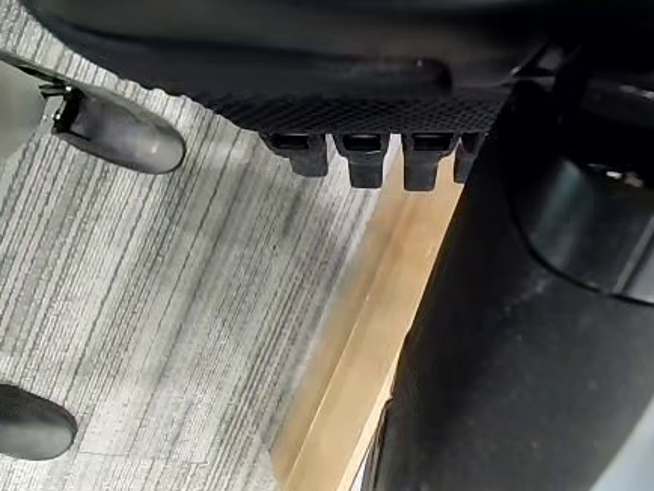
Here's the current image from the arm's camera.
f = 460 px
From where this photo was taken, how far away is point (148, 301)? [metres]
0.585 metres
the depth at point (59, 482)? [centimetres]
61.8 centimetres
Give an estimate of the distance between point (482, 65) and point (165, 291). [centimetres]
57.0 centimetres
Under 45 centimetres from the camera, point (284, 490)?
Nope
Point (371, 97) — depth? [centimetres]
7.4 centimetres
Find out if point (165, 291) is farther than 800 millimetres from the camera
Nope
